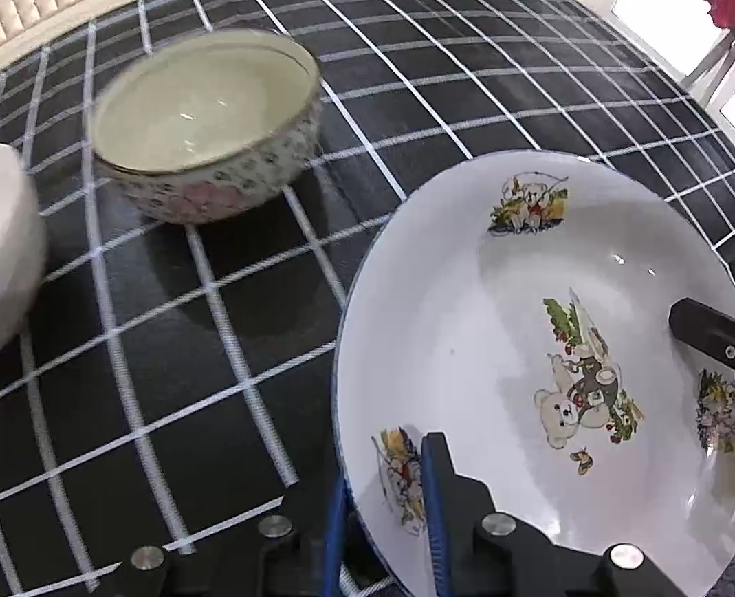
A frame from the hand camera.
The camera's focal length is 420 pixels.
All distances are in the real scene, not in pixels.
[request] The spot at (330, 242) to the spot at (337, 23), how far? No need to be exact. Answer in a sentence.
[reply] The segment joining the spot at (330, 242) and the spot at (337, 23) has a length of 20 cm.
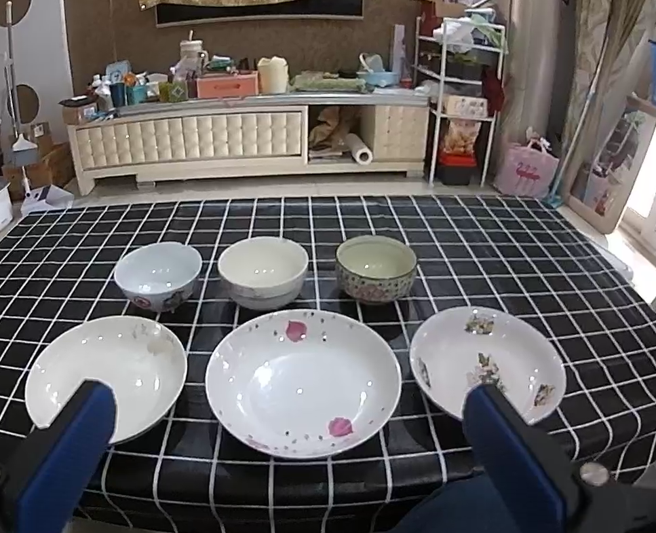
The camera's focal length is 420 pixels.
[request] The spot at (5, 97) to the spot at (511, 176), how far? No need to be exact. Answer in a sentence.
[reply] The segment joining the spot at (5, 97) and the spot at (511, 176) has a length of 265 cm.
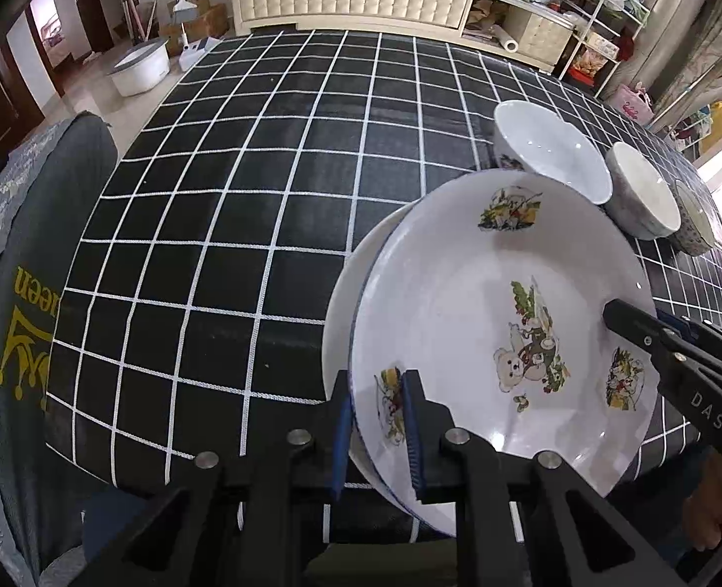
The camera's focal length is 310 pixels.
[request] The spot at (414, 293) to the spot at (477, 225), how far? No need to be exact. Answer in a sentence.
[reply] The segment joining the spot at (414, 293) and the spot at (477, 225) has a length of 4 cm.
